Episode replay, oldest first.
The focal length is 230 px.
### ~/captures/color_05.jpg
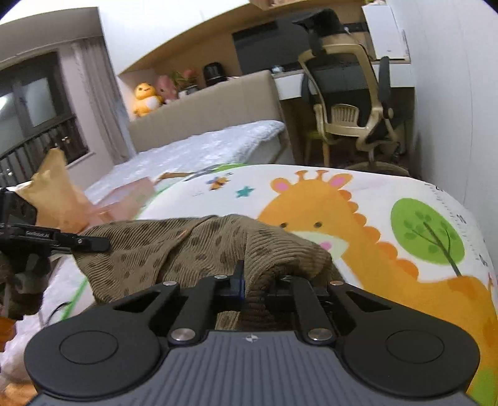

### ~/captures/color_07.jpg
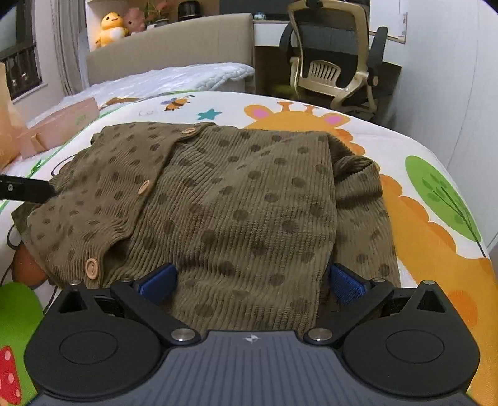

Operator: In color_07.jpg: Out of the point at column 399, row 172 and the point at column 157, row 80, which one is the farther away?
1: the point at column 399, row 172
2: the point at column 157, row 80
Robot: 2
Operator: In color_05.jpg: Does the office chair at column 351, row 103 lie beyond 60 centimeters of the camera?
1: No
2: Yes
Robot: 2
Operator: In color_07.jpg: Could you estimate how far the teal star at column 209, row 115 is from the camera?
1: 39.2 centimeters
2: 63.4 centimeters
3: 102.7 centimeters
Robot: 1
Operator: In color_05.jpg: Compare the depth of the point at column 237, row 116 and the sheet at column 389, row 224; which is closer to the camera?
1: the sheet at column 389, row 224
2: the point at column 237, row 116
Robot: 1
